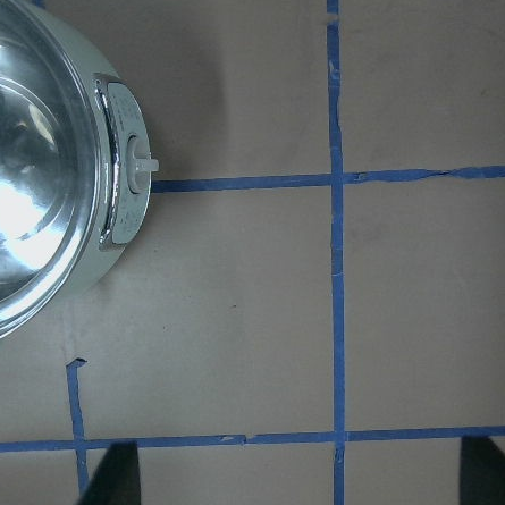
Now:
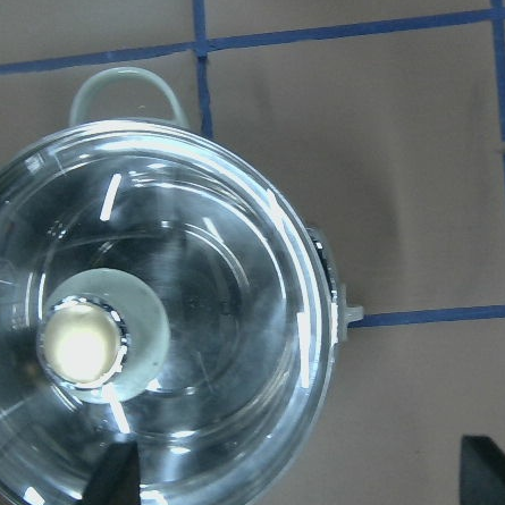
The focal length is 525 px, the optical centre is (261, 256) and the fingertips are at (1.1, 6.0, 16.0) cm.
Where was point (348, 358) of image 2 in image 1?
[174, 220]
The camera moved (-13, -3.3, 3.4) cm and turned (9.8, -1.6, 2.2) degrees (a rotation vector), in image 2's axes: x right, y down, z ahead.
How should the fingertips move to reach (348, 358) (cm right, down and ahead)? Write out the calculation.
In image 1: (174, 220)
Lens distortion: small
Corrected for the turn = (174, 220) rotated by (-9.8, 1.6, -2.2) degrees = (189, 313)
Parallax in x = 189 - 348 = -159 px
Pixels from centre = 189 - 261 = -72 px
Depth = (focal length × move right - pixels from centre × move ahead) / parallax = (525 × (-13) - (-72) × 3.4) / (-159) = (-6825 - (-244.8)) / (-159) = -6580.2 / (-159) = 41.4 cm
Right of the camera = (x - centre x) × depth / focal length = (348 - 261) × 41.4 / 525 = 6.9 cm
Down from the camera = (y - centre y) × depth / focal length = (358 - 256) × 41.4 / 525 = 8.0 cm
Offset = (right, down, depth) - fingertips = (6.9, 8.0, 41.4) - (1.1, 6.0, 16.0) = (5.8, 2.0, 25.4) cm
Would the fingertips close on that exact spot? no
